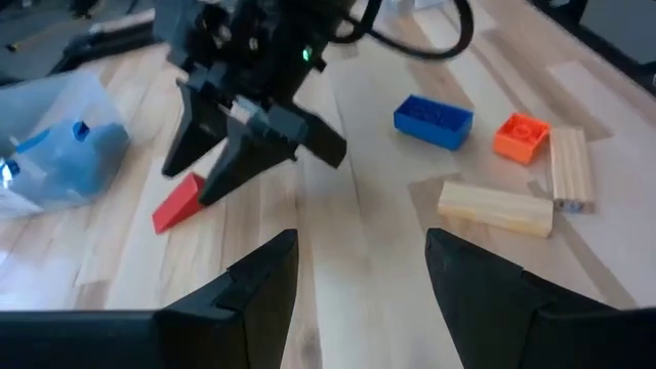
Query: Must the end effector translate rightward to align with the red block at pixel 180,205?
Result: no
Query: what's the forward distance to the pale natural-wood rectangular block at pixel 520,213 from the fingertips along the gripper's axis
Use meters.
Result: 0.116 m in the pointing direction.
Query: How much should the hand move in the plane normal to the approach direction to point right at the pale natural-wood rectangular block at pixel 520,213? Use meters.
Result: Go 0.122 m right and 0.040 m down.
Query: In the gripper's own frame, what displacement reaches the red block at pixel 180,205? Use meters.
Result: You'd move 0.149 m left, 0.063 m down and 0.184 m forward.
